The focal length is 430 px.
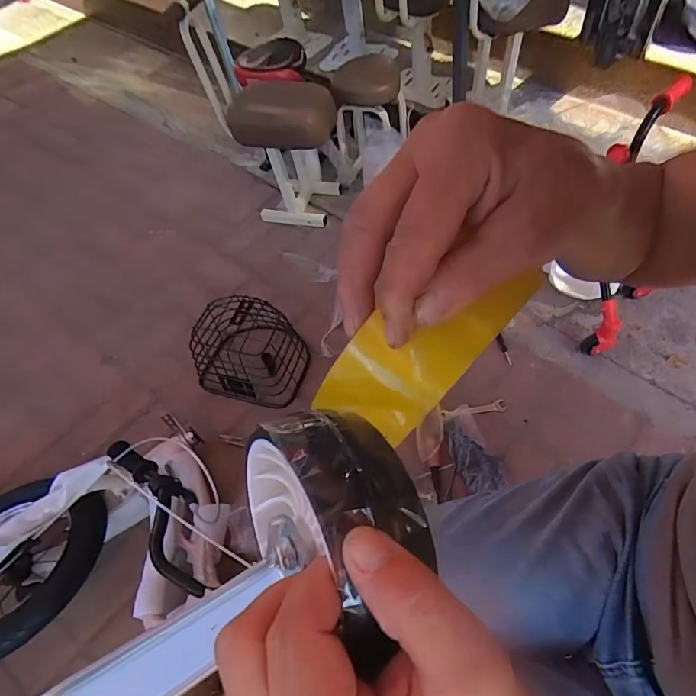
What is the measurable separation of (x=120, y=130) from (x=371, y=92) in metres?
1.032

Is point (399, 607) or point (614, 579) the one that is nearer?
point (399, 607)

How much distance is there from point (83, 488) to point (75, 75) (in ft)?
5.894

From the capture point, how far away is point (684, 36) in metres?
1.000

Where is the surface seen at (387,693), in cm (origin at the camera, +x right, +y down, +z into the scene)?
(1.2, 10.3, 11.4)

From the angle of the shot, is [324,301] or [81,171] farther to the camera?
[81,171]

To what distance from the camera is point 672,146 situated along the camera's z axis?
43.65 inches

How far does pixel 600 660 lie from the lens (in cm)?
29.8

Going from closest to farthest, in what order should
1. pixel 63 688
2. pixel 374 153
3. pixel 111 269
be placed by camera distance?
pixel 63 688
pixel 374 153
pixel 111 269

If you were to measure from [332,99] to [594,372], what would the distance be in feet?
3.028

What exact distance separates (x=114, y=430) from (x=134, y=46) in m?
1.675

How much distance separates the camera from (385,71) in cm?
124.3

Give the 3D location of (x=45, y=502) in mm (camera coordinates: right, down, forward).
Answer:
(-510, 279, 789)

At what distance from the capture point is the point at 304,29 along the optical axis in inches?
64.93

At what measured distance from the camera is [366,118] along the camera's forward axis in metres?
1.218

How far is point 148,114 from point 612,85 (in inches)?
63.73

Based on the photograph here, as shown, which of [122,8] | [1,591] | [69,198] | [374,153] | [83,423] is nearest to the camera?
[1,591]

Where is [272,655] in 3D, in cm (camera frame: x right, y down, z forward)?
(-2.0, 8.7, 11.3)

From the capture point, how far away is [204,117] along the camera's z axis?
1.887 m

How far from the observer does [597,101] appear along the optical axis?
1087mm

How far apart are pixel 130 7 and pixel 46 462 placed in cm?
182.4

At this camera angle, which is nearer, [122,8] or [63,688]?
[63,688]

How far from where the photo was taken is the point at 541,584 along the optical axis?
0.326 metres
